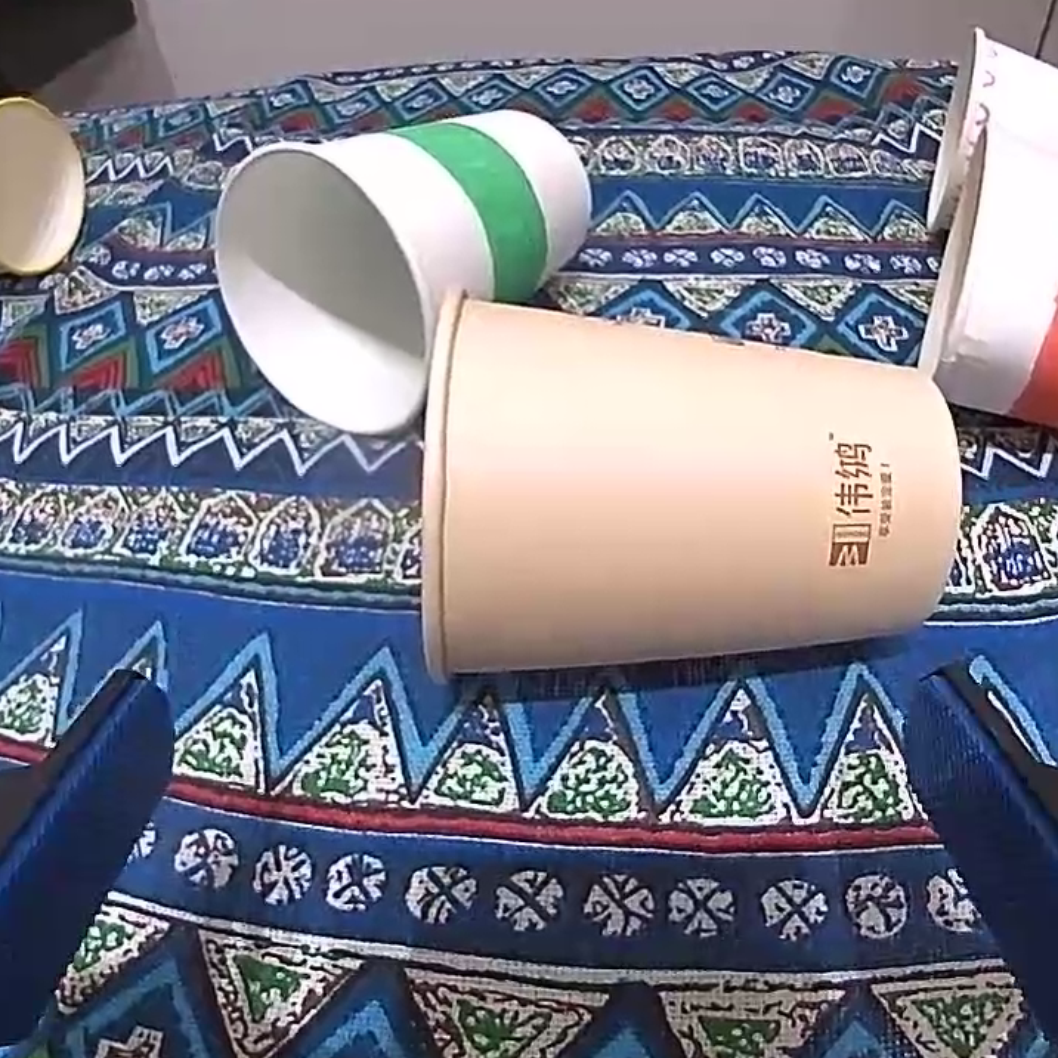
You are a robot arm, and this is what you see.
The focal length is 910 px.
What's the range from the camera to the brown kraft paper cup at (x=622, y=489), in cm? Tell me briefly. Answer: It's 13.2 cm away.
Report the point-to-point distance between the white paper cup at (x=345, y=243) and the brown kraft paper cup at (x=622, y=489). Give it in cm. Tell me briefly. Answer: About 14.9 cm.
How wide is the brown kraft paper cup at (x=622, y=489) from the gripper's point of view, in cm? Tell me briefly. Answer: The brown kraft paper cup at (x=622, y=489): about 5.3 cm.
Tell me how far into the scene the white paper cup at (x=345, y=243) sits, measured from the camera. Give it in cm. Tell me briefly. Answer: I'd estimate 25.1 cm.
